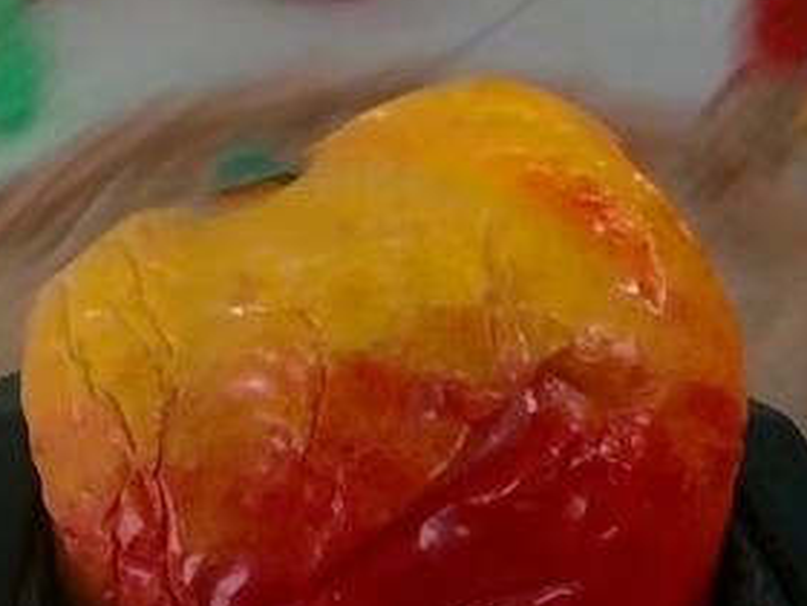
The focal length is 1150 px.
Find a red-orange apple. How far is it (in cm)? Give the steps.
Position in the image: (390, 532)
Endpoints: (59, 536), (721, 536)
Size in the image = 721 - 59 = 662 px
Real size ~ 4.0 cm
Depth = focal length * real size / size in the image = 1150 * 4.0 / 662 = 6.9 cm
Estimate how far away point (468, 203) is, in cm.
7.1
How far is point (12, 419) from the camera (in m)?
0.079
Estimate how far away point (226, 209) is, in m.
0.077
